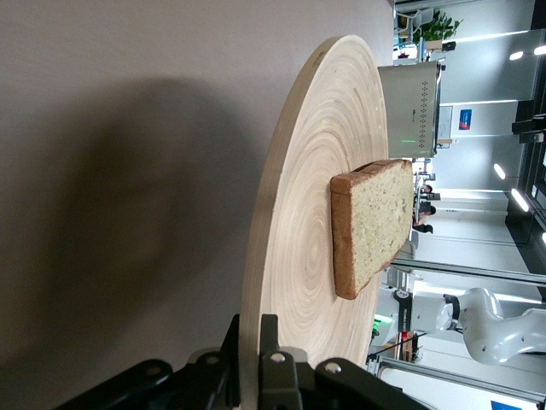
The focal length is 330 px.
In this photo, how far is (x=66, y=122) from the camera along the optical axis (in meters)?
0.16

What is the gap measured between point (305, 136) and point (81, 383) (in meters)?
0.18

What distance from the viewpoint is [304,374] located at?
11.5 cm

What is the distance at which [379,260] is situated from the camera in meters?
0.33

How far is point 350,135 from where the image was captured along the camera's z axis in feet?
0.92

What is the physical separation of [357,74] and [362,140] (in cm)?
7.2

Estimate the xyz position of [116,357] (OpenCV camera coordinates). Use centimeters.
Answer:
(-9.2, 8.6, 19.0)

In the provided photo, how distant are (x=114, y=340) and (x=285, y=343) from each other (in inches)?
3.98

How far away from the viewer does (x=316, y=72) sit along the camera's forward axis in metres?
0.16

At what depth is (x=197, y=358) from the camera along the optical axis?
12.1 cm

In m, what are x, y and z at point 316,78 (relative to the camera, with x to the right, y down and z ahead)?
(0.020, -0.063, 0.159)

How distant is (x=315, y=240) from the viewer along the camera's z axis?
0.26 m

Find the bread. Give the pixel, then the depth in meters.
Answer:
(371,226), 0.302 meters

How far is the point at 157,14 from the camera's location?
0.666 feet

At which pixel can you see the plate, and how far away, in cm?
(299, 248), 23.0 cm

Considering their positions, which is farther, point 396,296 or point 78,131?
point 396,296

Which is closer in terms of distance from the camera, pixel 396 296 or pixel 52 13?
pixel 52 13

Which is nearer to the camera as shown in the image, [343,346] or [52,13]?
[52,13]
